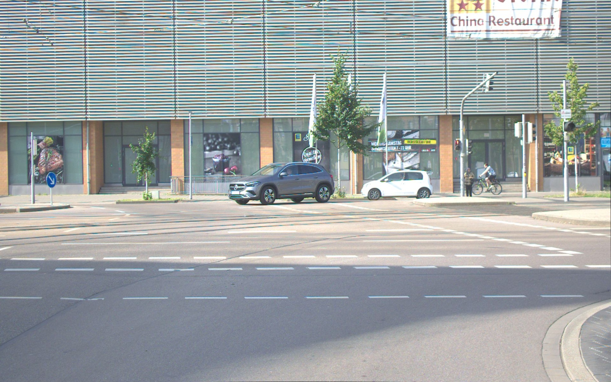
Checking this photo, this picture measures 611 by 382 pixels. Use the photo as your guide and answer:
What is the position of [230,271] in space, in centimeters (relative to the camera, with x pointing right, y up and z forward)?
(-100, -115, 1495)

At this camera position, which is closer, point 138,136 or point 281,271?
point 281,271

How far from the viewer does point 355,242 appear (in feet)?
65.5

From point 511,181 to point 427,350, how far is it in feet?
189

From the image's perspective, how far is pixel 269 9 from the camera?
212ft

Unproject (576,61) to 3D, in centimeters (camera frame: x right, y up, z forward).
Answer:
(1602, 731, 6403)

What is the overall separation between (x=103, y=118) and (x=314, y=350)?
58354 millimetres

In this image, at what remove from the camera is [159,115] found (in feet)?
214

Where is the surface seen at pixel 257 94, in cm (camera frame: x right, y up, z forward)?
(-275, 550, 6481)

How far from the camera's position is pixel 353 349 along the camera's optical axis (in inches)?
356

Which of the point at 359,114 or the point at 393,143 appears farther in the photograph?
the point at 393,143

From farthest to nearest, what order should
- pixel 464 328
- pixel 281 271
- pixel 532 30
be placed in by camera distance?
pixel 532 30 → pixel 281 271 → pixel 464 328

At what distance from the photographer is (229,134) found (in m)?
65.5

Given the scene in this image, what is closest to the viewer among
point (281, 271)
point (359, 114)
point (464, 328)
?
point (464, 328)

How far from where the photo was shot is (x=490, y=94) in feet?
211

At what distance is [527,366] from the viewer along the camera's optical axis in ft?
27.4

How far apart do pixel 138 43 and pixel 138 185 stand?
8.58m

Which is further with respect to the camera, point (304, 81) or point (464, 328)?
point (304, 81)

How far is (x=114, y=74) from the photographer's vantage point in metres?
65.2

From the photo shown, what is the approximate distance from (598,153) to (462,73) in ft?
30.6

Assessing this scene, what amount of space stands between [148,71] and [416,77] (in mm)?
15976

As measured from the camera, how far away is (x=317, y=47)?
212ft

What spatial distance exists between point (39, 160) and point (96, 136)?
3.79 m
